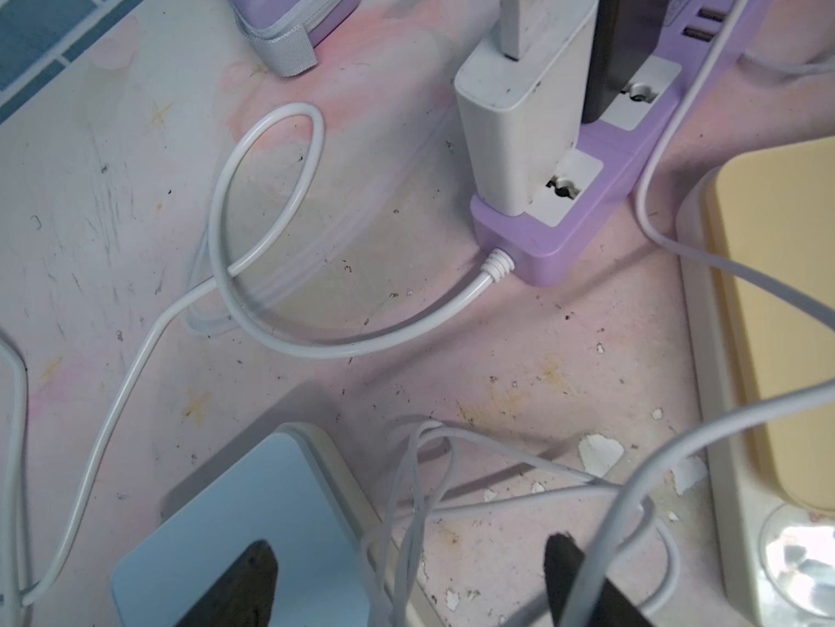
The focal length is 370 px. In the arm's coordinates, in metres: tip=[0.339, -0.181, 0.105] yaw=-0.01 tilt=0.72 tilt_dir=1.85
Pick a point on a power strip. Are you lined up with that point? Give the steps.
Power strip: at (542, 237)
Spot straight below the gripper: (453, 484)
Error right in the image ≈ 0.046 m
Error up in the image ≈ 0.099 m
Image right, in the arm's axes = (cos(yaw), sin(yaw)) = (cos(-0.01), sin(-0.01)) = (1.000, -0.010)
Image up, in the arm's axes = (-sin(yaw), cos(yaw)) = (0.010, 1.000)
Move = error right × image right + error up × image up = 0.046 × (1.000, -0.010) + 0.099 × (0.010, 1.000) = (0.047, 0.099) m
Goal = tip + move = (0.339, -0.181) + (0.047, 0.099) = (0.386, -0.082) m
Distance to move = √(0.047² + 0.099²) = 0.110 m
Lined up (within 0.02 m)? 0.110 ≥ 0.02, so no
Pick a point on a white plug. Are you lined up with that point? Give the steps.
White plug: at (520, 100)
Spot straight below the gripper: (453, 484)
Error right in the image ≈ 0.036 m
Error up in the image ≈ 0.116 m
Image right, in the arm's axes = (cos(yaw), sin(yaw)) = (cos(-0.01), sin(-0.01)) = (1.000, -0.010)
Image up, in the arm's axes = (-sin(yaw), cos(yaw)) = (0.010, 1.000)
Move = error right × image right + error up × image up = 0.036 × (1.000, -0.010) + 0.116 × (0.010, 1.000) = (0.037, 0.116) m
Goal = tip + move = (0.339, -0.181) + (0.037, 0.116) = (0.376, -0.065) m
Distance to move = √(0.037² + 0.116²) = 0.122 m
Lined up (within 0.02 m)? 0.122 ≥ 0.02, so no
